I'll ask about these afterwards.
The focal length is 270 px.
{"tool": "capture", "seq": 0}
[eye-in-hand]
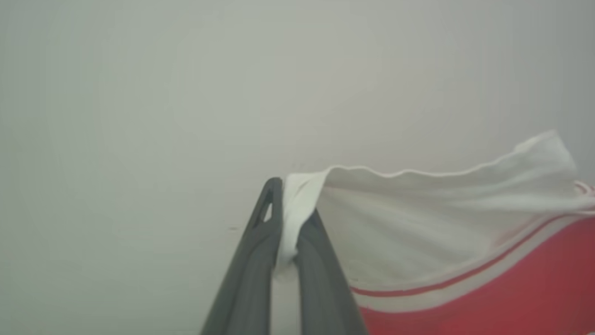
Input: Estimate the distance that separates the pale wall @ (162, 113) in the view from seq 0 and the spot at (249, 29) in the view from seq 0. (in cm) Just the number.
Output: 16.4
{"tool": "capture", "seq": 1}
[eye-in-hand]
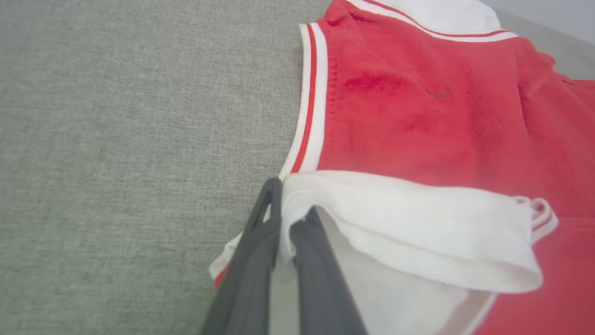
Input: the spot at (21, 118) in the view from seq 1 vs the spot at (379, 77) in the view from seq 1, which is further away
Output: spot at (379, 77) in the view from seq 1
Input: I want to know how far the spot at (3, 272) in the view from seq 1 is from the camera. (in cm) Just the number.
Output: 9.4
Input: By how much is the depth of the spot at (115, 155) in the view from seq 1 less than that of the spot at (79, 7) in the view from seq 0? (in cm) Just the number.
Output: 20.4
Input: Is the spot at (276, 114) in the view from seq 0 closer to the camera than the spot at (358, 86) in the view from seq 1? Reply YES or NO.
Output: NO
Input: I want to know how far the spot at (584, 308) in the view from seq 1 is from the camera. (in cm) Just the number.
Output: 13.9
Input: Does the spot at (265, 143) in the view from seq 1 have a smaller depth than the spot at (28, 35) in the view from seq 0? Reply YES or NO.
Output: YES
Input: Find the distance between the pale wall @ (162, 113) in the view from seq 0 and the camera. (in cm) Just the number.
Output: 37.1
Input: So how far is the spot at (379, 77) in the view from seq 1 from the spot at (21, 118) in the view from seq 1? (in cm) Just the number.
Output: 18.9
